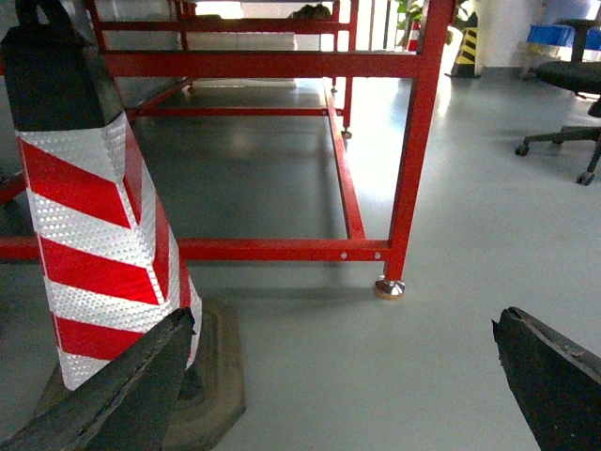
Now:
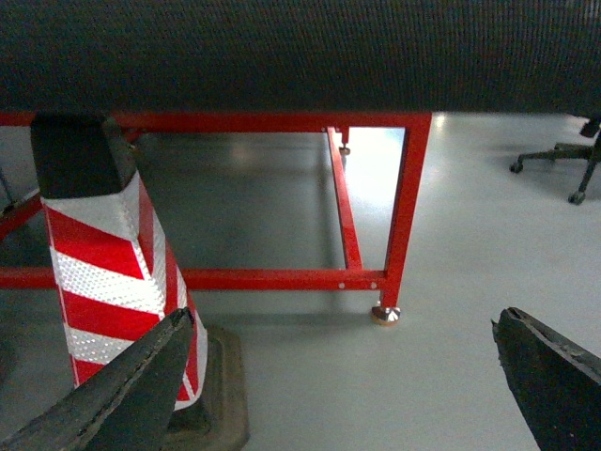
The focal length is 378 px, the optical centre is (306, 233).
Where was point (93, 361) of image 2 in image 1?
[76, 319]
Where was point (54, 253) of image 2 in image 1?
[32, 195]
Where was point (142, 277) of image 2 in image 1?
[128, 226]
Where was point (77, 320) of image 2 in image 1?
[58, 273]
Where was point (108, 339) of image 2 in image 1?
[92, 295]
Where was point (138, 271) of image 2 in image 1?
[124, 218]
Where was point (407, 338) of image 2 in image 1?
[411, 312]
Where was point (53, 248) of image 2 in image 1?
[29, 189]
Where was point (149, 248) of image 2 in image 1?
[136, 194]
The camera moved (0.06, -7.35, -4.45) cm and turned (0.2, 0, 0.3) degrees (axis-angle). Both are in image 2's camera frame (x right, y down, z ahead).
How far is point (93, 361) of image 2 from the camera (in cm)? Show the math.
Same point in image 1: (76, 319)
Lens distortion: small
Without the rotation = (76, 319) rotated by (-0.2, 0, -0.3) degrees = (76, 322)
Disparity in y = 322 - 361 = -39 px
Pixels from centre = 322 - 233 = 89 px
Depth = (focal length × move down - pixels from centre × move ahead) / disparity = (378 × (-7.35) - 89 × (-4.45)) / (-39) = (-2778.3 - (-396.05)) / (-39) = -2382.25 / (-39) = 61.1 cm
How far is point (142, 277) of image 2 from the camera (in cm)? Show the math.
Same point in image 1: (128, 226)
Lens distortion: small
Without the rotation = (128, 226) rotated by (-0.2, 0, -0.3) degrees = (128, 228)
Disparity in y = 228 - 277 = -49 px
Pixels from centre = 228 - 233 = -5 px
Depth = (focal length × move down - pixels from centre × move ahead) / disparity = (378 × (-7.35) - (-5) × (-4.45)) / (-49) = (-2778.3 - 22.25) / (-49) = -2800.55 / (-49) = 57.2 cm
